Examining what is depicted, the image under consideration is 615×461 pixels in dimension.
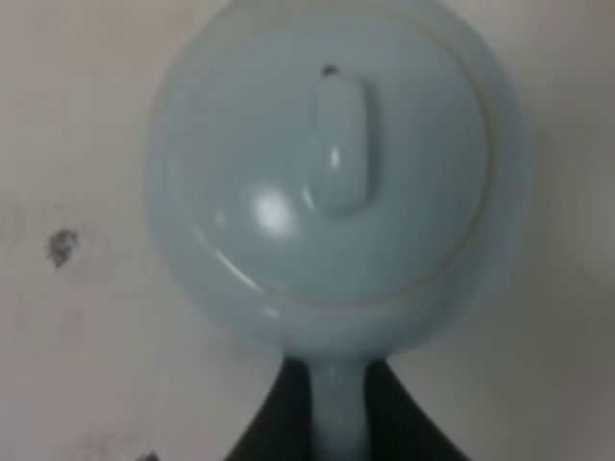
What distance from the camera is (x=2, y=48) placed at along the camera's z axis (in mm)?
181

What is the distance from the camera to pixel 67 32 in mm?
185

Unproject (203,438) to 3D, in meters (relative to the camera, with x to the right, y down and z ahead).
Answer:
(-0.040, 0.078, 0.222)

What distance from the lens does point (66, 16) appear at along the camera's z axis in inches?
7.23

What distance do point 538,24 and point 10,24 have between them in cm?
18.5

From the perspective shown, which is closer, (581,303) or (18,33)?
(18,33)

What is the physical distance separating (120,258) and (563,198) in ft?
0.581

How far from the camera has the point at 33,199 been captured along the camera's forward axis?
7.52 inches

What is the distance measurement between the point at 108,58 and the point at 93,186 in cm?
4.2

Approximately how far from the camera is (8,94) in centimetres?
18.4

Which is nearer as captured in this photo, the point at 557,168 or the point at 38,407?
the point at 38,407

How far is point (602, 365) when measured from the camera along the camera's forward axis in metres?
0.269

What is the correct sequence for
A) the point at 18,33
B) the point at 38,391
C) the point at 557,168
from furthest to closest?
the point at 557,168, the point at 38,391, the point at 18,33

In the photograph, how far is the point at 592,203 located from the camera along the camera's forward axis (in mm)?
249

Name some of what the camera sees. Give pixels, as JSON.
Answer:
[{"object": "lidded teapot", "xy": [332, 173]}]

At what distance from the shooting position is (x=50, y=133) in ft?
0.619

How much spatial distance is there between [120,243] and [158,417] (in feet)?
0.218

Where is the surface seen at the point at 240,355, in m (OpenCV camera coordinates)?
(-0.026, 0.047, 0.220)
